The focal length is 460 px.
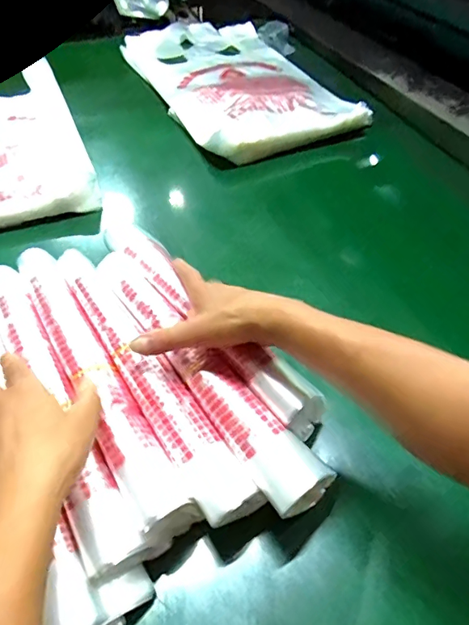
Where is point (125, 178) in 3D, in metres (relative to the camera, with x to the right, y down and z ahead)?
(-0.168, -0.207, 0.718)

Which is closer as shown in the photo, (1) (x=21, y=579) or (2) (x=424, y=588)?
(1) (x=21, y=579)

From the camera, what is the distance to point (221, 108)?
781 mm

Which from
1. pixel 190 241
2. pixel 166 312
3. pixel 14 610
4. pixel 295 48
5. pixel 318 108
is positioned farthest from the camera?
pixel 295 48

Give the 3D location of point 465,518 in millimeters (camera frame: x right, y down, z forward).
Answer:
(193, 173, 389)

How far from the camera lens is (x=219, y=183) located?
68.9cm

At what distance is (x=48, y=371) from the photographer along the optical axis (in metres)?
0.405

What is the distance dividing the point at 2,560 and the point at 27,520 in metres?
0.022

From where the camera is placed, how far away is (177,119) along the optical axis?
31.17 inches

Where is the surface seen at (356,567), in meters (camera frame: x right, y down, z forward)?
(0.097, 0.204, 0.372)

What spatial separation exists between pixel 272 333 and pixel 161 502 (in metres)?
0.153

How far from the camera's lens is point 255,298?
1.243 feet

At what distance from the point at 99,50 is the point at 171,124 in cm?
29.8

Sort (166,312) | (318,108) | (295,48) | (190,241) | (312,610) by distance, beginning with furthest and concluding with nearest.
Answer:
(295,48) > (318,108) > (190,241) > (166,312) > (312,610)

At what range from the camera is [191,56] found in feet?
3.127

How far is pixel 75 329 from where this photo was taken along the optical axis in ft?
1.418

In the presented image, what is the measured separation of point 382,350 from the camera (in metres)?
0.313

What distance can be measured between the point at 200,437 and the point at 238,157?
48.1cm

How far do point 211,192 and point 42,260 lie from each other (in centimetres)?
28.6

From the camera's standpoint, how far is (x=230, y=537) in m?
0.391

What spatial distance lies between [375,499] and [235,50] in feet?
3.096

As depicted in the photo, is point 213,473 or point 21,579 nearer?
point 21,579
